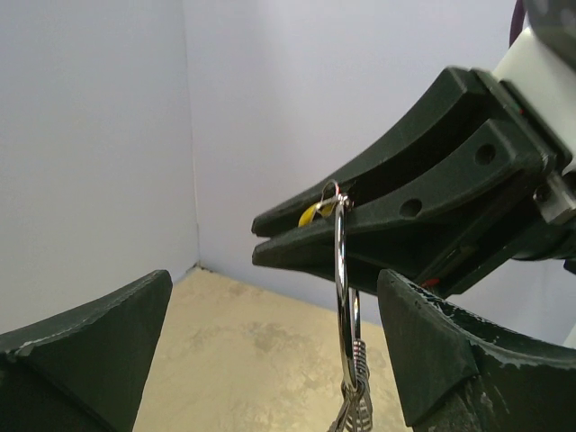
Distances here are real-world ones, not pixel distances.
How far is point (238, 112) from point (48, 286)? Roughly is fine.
21 inches
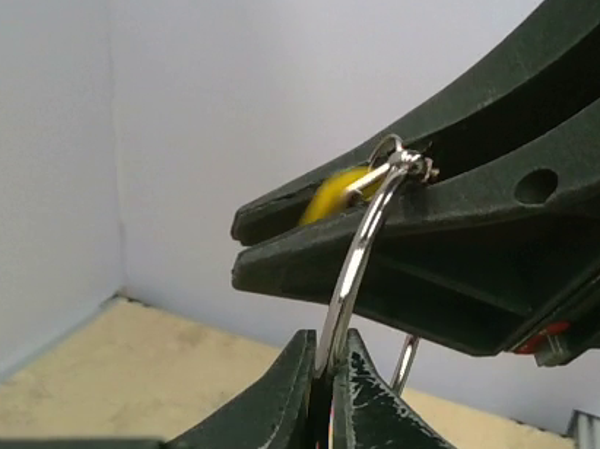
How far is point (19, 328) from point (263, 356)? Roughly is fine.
13 inches
